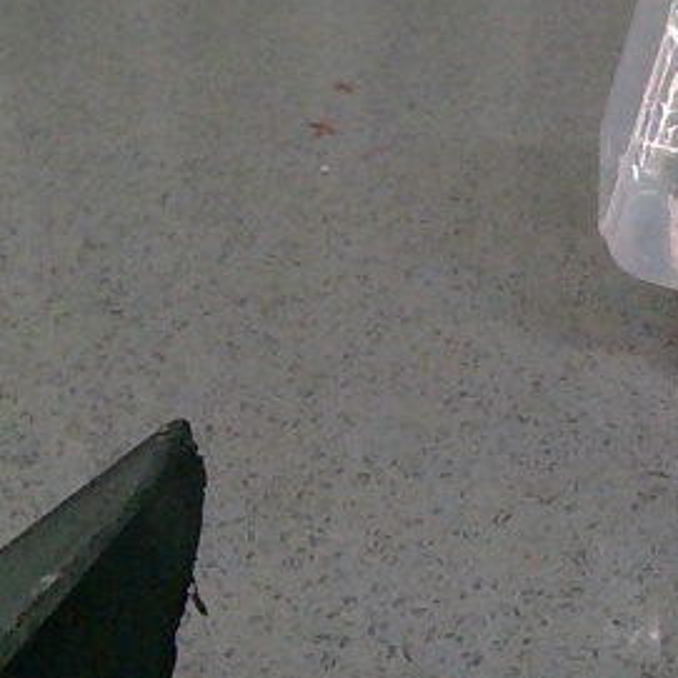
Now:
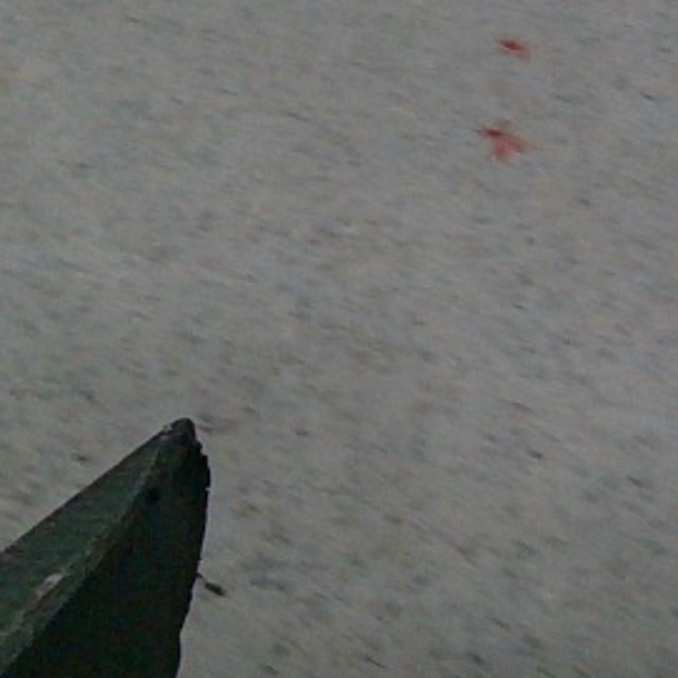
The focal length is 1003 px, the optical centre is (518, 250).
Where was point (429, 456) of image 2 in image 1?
[229, 260]
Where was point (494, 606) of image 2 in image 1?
[251, 321]
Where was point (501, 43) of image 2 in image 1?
[335, 85]
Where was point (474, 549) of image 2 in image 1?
[245, 298]
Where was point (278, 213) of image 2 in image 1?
[161, 156]
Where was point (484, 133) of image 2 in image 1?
[310, 125]
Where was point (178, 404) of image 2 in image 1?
[73, 234]
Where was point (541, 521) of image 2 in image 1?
[292, 288]
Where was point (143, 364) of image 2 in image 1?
[55, 217]
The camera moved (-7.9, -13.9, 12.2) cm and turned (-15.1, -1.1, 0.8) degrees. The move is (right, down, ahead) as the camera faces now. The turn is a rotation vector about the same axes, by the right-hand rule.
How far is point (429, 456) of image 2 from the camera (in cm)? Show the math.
Match in image 1: (229, 260)
Lens distortion: small
Without the rotation = (229, 260) rotated by (15.1, 1.1, -0.8) degrees = (239, -5)
Disparity in y = -5 - 456 = -461 px
Pixels from centre = -5 - 250 = -255 px
Depth = (focal length * move down - pixels from centre * move ahead) / disparity = (1003 * (-13.9) - (-255) * 12.2) / (-461) = (-13941.7 - (-3111)) / (-461) = -10830.7 / (-461) = 23.5 cm
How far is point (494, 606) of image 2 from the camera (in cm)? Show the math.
Match in image 1: (251, 321)
Lens distortion: small
Without the rotation = (251, 321) rotated by (15.1, 1.1, -0.8) degrees = (267, 58)
Disparity in y = 58 - 606 = -548 px
Pixels from centre = 58 - 250 = -192 px
Depth = (focal length * move down - pixels from centre * move ahead) / disparity = (1003 * (-13.9) - (-192) * 12.2) / (-548) = (-13941.7 - (-2342.4)) / (-548) = -11599.3 / (-548) = 21.2 cm
